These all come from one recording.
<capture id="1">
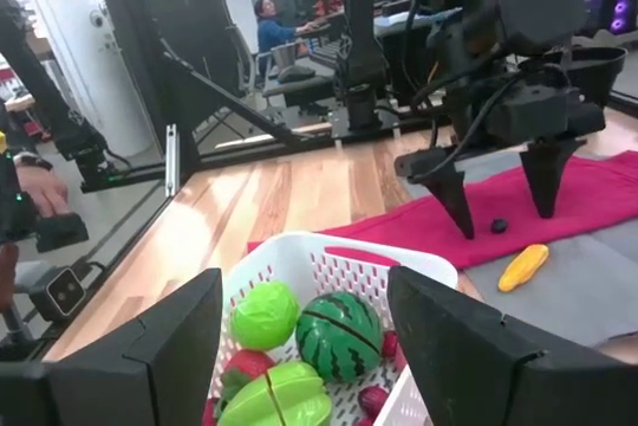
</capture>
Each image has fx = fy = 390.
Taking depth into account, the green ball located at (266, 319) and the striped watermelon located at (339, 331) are 50 millimeters apart.
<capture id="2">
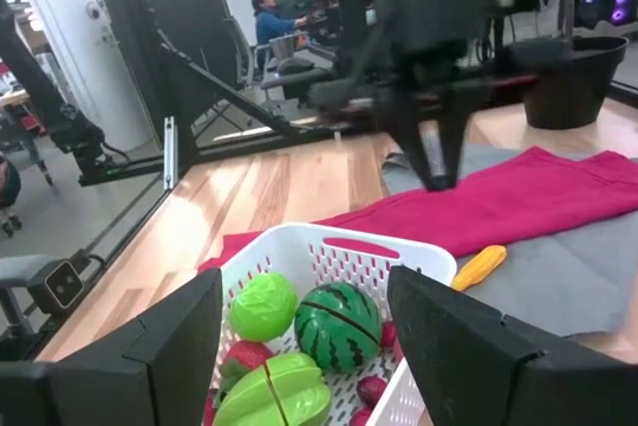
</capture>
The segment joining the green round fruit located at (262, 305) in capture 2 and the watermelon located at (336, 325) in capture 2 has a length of 52 millimeters.
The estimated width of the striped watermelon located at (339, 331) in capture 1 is 60 millimeters.
